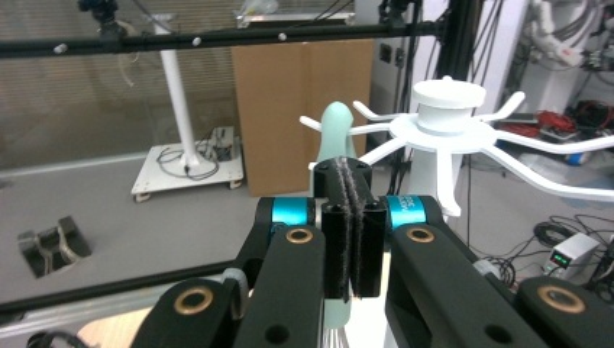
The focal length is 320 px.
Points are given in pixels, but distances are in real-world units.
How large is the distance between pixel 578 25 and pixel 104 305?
10.220ft

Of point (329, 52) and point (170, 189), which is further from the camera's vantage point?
point (170, 189)

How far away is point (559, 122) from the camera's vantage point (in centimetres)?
225.0

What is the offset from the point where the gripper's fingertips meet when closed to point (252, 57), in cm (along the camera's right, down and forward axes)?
(-27.5, -57.0, 142.1)

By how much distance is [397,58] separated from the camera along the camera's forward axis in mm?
1868

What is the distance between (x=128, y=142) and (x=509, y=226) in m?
2.571

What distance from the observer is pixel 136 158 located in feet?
7.715

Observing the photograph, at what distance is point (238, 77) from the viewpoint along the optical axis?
157.0 centimetres

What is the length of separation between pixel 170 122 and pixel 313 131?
3.999ft

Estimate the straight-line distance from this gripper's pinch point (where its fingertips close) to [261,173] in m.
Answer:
1.775

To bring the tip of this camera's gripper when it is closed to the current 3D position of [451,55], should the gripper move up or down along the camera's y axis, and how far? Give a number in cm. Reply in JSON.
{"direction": "up", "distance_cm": 40.3}

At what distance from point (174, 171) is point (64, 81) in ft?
3.158

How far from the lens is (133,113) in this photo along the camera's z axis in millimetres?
2274

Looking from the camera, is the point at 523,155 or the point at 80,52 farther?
the point at 523,155

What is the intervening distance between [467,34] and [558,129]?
5.885 feet

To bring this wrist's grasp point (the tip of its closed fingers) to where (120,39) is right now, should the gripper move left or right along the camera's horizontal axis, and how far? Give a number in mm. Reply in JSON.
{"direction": "left", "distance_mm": 500}

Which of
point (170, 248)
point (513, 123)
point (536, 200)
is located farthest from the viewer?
point (513, 123)

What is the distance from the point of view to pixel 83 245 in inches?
59.07

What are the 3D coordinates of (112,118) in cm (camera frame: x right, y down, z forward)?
(-140.2, -39.3, 224.9)

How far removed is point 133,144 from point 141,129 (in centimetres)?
13.3

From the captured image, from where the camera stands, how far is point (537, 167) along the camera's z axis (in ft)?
7.125

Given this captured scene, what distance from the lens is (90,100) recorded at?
7.096 feet

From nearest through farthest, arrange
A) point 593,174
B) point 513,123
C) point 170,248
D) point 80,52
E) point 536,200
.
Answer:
point 80,52, point 170,248, point 536,200, point 593,174, point 513,123

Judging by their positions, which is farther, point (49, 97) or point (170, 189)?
point (49, 97)

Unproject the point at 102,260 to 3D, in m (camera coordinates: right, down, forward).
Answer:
(-0.968, 0.412, 1.474)

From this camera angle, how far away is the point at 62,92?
2.098 m

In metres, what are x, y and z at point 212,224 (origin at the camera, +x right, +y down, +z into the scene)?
(-0.508, 0.273, 1.681)
